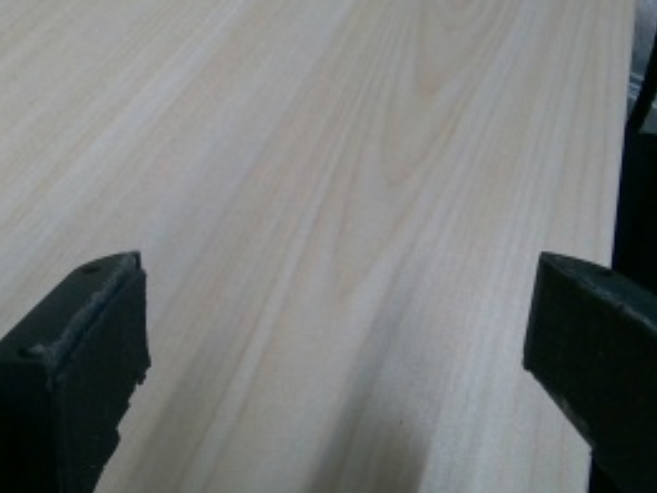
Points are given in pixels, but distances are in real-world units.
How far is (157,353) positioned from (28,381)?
0.064m

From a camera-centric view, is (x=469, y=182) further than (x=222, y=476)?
Yes

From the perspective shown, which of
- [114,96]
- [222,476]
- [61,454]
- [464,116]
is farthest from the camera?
[464,116]

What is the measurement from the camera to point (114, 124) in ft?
0.501

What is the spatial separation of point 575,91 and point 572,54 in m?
0.021

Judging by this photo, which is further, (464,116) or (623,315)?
(464,116)

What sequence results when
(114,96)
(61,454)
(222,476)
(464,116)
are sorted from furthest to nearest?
(464,116), (114,96), (222,476), (61,454)

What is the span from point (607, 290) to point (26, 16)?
179 millimetres

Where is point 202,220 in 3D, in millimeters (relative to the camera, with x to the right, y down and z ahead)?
(-34, -7, 144)

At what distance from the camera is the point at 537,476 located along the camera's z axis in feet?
0.430

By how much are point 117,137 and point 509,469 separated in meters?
0.134

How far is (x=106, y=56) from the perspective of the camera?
0.541 feet

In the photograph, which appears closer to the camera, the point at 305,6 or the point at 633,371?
the point at 633,371

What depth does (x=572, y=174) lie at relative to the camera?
0.183 meters

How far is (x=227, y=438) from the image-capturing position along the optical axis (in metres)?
0.119

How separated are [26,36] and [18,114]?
32 mm

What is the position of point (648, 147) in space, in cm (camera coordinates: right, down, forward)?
(17.8, -5.5, 31.7)

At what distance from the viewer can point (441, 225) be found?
16.1cm

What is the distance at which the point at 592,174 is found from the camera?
7.29 inches

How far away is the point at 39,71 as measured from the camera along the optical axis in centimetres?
15.6

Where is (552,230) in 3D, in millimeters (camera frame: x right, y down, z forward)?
(67, -5, 170)

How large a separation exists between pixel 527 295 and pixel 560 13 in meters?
0.135

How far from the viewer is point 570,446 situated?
0.137 meters
